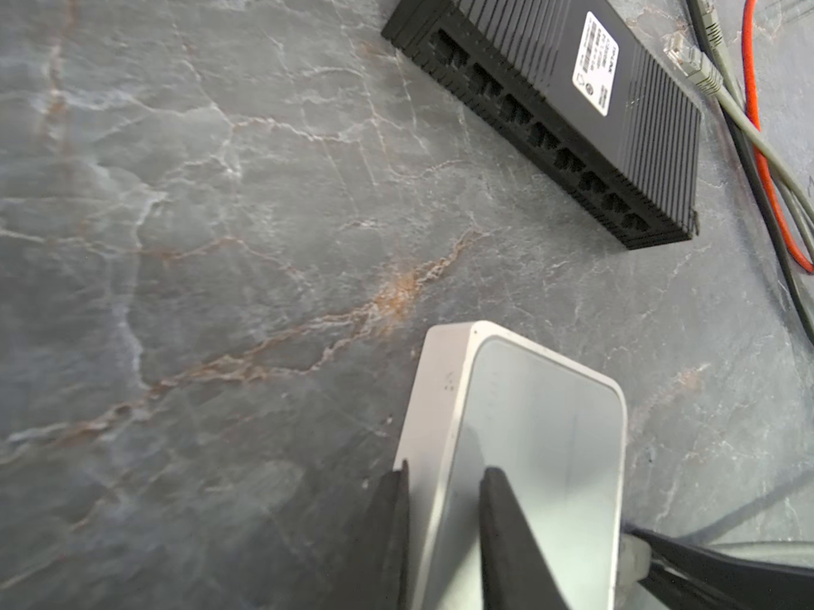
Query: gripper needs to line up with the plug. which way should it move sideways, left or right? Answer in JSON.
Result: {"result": "right"}
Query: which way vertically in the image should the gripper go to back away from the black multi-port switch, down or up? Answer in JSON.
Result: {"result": "down"}
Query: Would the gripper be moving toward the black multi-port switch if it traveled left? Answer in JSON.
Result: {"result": false}
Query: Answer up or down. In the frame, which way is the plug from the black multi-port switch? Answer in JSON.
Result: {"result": "down"}
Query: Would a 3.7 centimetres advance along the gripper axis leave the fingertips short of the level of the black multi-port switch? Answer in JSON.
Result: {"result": true}
